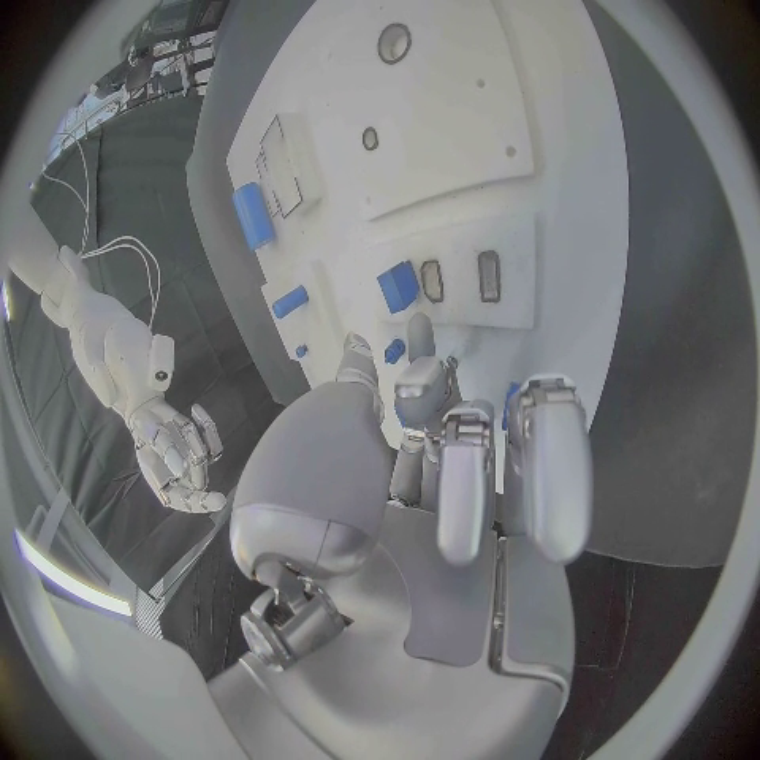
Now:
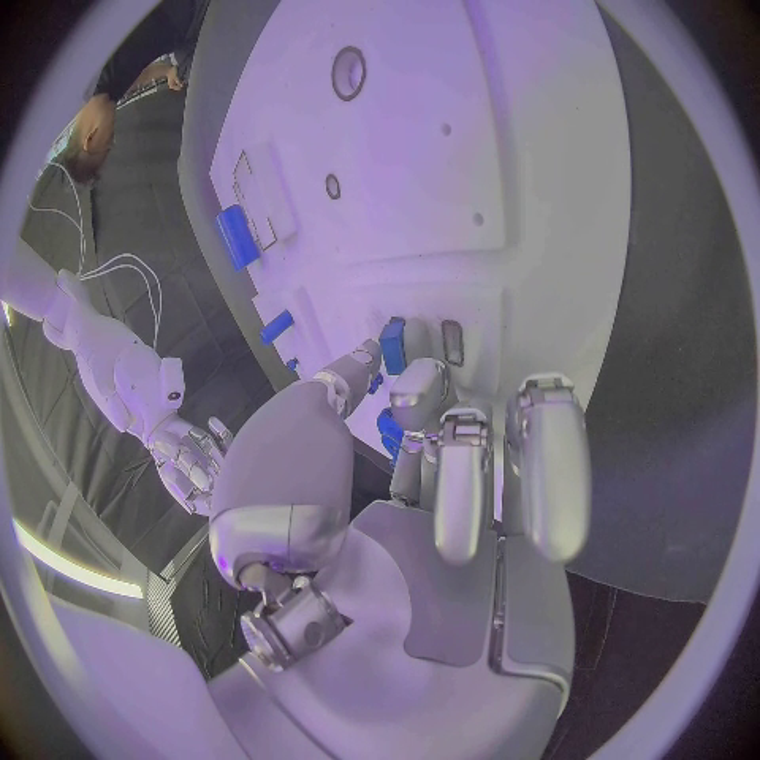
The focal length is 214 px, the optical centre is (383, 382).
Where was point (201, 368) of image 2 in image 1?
[199, 379]
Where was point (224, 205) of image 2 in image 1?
[238, 190]
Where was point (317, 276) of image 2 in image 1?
[339, 241]
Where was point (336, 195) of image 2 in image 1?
[373, 146]
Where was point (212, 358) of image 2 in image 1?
[211, 370]
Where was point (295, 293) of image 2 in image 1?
[312, 265]
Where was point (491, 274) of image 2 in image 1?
[522, 205]
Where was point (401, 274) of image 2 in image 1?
[434, 218]
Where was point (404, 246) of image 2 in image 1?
[441, 184]
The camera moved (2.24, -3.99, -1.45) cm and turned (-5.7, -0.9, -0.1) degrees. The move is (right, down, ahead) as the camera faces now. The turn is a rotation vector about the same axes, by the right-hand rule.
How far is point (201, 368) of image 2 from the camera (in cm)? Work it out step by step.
Match in image 1: (199, 379)
Lens distortion: too large to triangulate
Depth ≈ 85.2 cm
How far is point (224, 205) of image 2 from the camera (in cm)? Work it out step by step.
Match in image 1: (238, 190)
Lens distortion: too large to triangulate
Depth ≈ 21.3 cm
